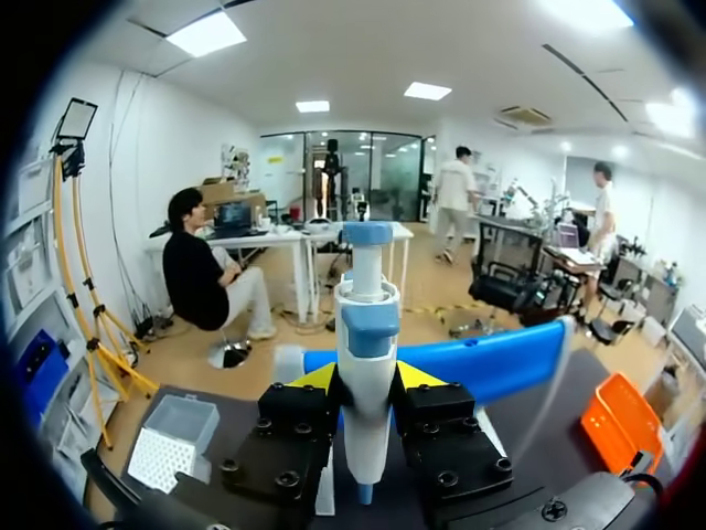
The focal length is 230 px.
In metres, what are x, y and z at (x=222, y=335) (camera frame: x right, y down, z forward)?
(-1.084, 0.445, 1.507)

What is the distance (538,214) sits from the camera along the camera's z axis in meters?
1.980

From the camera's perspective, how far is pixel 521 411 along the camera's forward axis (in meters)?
0.342

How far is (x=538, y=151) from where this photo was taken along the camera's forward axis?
3.677 meters

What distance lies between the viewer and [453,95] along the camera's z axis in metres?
2.594

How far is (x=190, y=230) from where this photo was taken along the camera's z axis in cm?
108.1

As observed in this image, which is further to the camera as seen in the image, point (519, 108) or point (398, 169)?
point (398, 169)

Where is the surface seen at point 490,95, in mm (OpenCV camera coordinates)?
(1792, -2590, 2236)

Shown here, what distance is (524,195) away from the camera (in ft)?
6.761

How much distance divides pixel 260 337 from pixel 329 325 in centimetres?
55.4

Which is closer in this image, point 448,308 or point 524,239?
point 524,239

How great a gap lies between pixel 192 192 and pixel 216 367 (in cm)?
116.6

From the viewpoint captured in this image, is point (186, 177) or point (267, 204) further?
point (267, 204)

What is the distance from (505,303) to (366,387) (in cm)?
149.9

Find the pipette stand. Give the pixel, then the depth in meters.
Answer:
(485, 363), 0.172 meters

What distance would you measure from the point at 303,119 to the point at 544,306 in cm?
562.4

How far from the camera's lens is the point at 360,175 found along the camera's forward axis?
518.8 cm

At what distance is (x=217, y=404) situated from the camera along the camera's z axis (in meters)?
0.345
